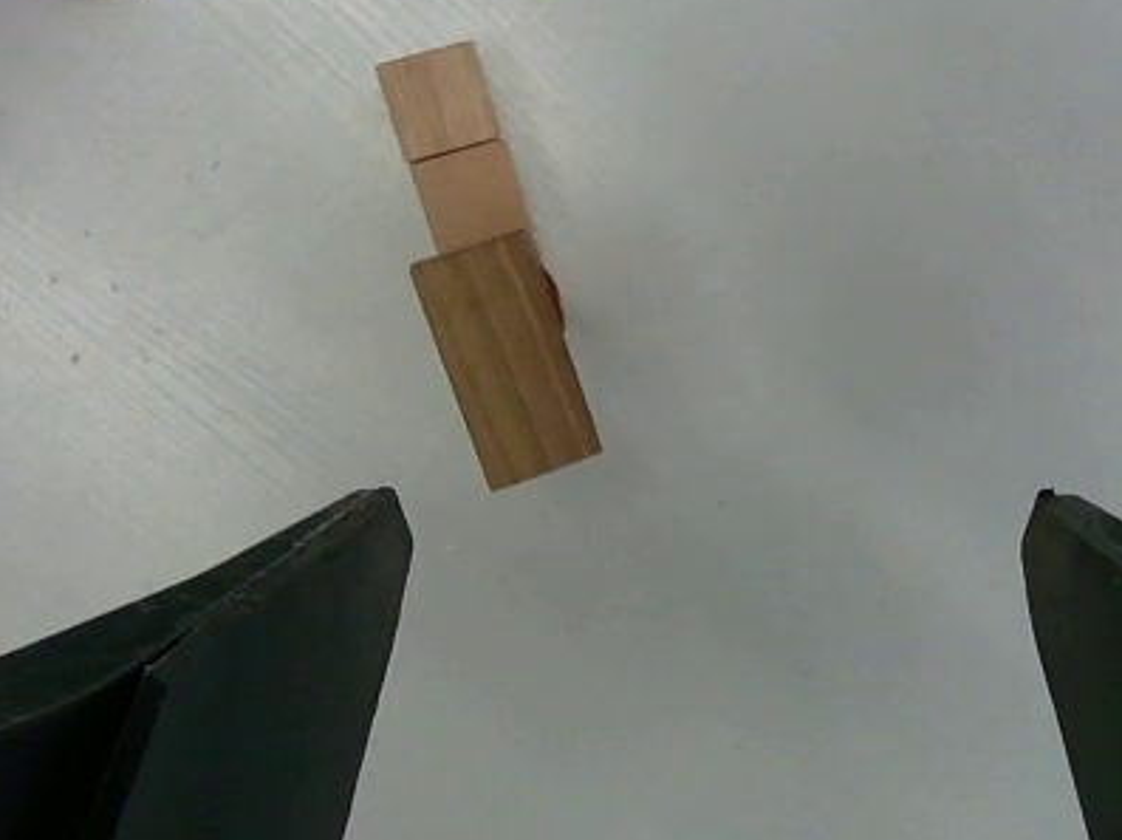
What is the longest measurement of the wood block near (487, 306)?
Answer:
Around 5.8 centimeters, longest side.
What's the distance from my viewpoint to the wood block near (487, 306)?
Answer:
Roughly 26.9 centimeters from the viewpoint.
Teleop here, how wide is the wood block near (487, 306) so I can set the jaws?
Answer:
That'd be about 2.9 centimeters.
